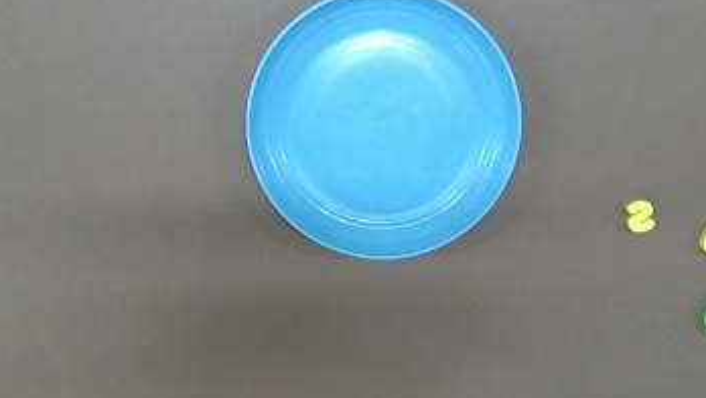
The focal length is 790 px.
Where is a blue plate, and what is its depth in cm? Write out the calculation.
Position in the image: (386, 122)
Edge pixels: (246, 122), (522, 122)
Span in the image = 522 - 246 = 276 px
Actual span ~ 19.8 cm
Distance = focal length * actual span / span in the image = 790 * 19.8 / 276 = 56.7 cm
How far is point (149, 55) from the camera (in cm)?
58.3
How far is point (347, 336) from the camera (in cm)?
61.6
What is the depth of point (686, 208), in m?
0.599
